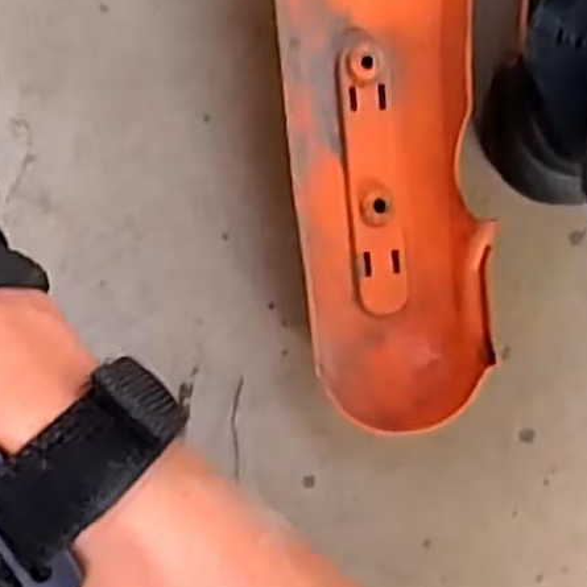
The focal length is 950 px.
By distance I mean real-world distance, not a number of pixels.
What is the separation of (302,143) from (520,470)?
0.770 ft

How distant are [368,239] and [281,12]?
136 mm

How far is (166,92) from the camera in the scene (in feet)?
1.763

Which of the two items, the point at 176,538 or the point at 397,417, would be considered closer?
the point at 176,538

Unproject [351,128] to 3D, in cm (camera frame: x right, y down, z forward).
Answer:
(3.3, -9.5, 55.0)

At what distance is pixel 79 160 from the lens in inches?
20.83

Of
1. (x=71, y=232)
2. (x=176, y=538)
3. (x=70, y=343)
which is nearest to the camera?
(x=176, y=538)

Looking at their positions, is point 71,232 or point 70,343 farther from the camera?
point 71,232

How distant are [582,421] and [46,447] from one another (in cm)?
45.5

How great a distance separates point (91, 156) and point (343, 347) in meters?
0.180

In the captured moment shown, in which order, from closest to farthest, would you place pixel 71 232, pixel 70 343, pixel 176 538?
1. pixel 176 538
2. pixel 70 343
3. pixel 71 232

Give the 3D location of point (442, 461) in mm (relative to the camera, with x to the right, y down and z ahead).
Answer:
(87, 99, 569)

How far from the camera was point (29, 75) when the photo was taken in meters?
0.518

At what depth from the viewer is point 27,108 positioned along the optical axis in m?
0.519

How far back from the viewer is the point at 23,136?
520 mm

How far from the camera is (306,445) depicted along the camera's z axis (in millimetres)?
557

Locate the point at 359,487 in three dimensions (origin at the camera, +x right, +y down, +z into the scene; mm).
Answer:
(38, 114, 562)

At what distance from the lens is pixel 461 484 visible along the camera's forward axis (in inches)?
22.48

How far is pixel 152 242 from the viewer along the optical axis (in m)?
0.539

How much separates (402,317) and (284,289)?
0.071 metres

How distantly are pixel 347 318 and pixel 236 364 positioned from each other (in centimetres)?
6.9

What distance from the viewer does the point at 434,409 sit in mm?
547
